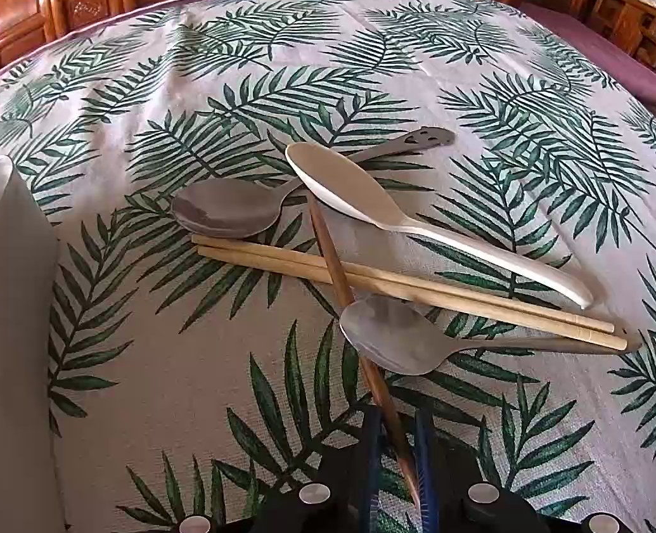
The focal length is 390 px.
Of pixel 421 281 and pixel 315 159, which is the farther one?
pixel 315 159

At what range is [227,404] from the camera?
0.418 ft

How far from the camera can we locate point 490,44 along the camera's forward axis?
0.337m

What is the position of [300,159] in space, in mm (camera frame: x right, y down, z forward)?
(-14, -49, 173)

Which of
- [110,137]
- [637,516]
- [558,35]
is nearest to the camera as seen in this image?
[637,516]

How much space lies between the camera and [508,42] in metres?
0.355

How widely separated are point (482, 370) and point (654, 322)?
0.366 ft

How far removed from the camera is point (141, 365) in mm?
135

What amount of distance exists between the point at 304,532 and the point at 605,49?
1.201 m

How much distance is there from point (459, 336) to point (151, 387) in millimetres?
120

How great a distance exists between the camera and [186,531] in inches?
2.49

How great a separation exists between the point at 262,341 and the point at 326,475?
6.4cm

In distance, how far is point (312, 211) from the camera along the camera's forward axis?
179 mm

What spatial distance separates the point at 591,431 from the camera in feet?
0.388

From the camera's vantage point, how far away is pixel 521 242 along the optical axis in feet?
0.572

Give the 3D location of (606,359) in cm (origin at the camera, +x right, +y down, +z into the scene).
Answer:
(12.2, 3.8, 13.7)

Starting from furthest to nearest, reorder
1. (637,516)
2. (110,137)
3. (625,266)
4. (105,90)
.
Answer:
(105,90), (110,137), (625,266), (637,516)

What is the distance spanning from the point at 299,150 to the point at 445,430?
5.27 inches

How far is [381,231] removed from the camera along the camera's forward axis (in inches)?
6.85

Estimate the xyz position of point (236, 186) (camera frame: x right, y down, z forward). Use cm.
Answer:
(-4.4, -3.9, 18.1)

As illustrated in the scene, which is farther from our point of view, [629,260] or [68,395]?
[629,260]

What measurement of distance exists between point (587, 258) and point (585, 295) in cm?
3.4

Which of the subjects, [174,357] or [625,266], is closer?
[174,357]
